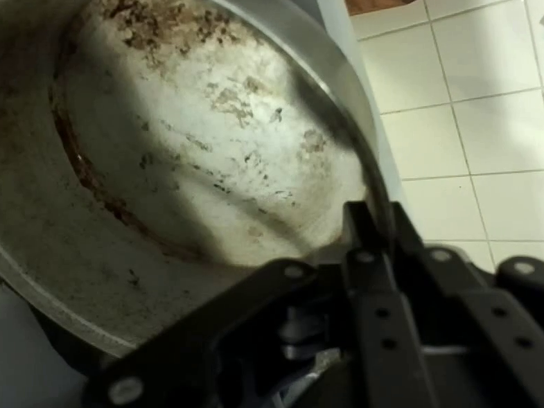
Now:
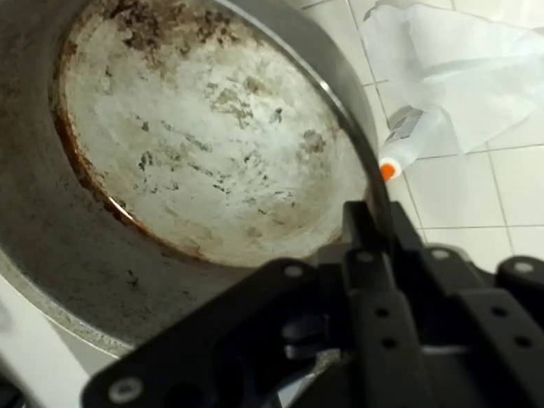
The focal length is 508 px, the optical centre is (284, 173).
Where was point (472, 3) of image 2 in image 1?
out of view
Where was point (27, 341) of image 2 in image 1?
hidden
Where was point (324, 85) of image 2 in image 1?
moved
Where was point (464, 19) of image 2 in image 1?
out of view
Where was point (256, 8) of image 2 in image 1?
moved
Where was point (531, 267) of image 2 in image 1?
on the gripper
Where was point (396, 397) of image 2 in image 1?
on the gripper
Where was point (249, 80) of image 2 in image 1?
moved
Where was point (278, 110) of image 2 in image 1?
moved
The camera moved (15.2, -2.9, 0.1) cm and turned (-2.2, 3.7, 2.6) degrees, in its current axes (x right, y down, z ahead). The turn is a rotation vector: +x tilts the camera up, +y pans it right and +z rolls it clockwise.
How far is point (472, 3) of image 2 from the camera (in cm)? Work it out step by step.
Match in image 1: out of view, so can't triangulate
Estimated depth ≈ 52.5 cm
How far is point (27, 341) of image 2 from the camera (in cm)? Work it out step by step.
Match in image 1: hidden, so can't triangulate
Estimated depth ≈ 25.2 cm
